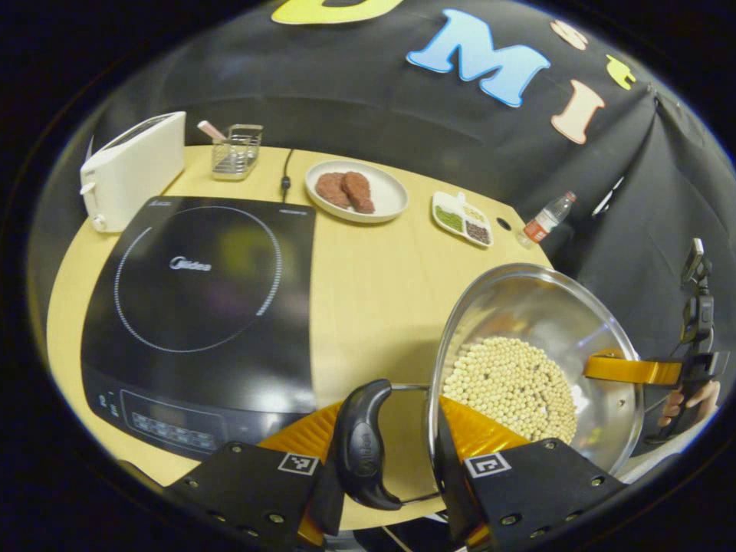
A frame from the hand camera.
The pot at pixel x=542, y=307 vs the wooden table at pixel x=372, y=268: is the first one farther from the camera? no
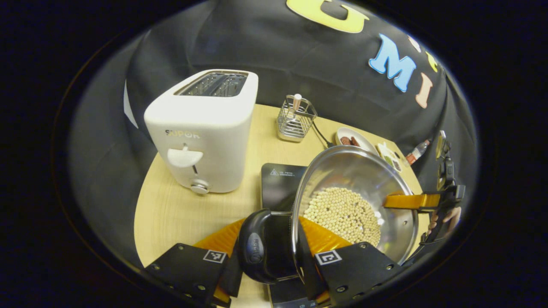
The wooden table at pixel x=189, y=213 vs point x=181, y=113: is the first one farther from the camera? yes
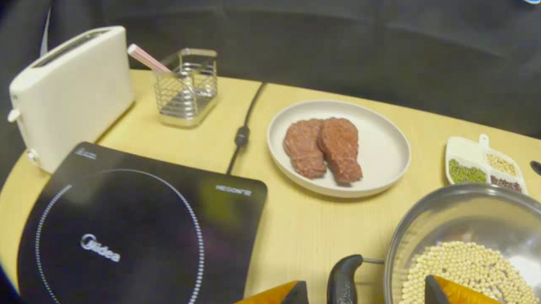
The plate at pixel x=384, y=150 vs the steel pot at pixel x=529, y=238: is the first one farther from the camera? yes
